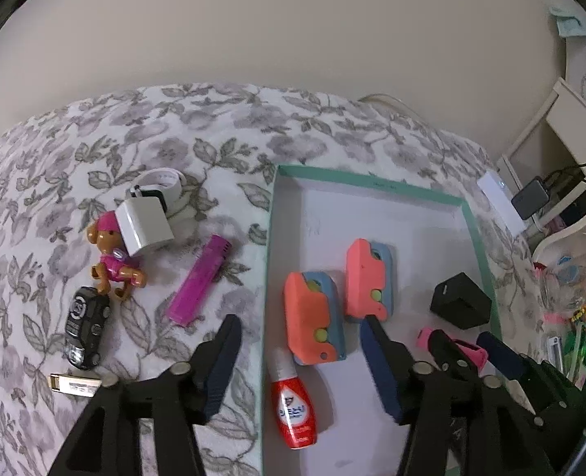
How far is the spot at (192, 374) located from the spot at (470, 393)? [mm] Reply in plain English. Measured in 3D, the distance from the spot at (192, 374) to the spot at (470, 393) is 96 mm.
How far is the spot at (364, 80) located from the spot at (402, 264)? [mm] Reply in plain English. Measured in 3D, the distance from the spot at (364, 80) to the spot at (402, 264) is 344 mm.
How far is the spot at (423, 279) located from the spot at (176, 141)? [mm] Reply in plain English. Measured in 3D, the distance from the spot at (423, 279) to the spot at (176, 141) is 324 mm.
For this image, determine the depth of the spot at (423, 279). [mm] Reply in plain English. From where the picture was taken, the spot at (423, 279) is about 226 mm away.
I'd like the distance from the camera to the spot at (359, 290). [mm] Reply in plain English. The spot at (359, 290) sits 187 mm from the camera.
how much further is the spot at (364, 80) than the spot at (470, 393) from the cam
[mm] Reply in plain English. The spot at (364, 80) is more remote from the camera than the spot at (470, 393) by 320 mm.
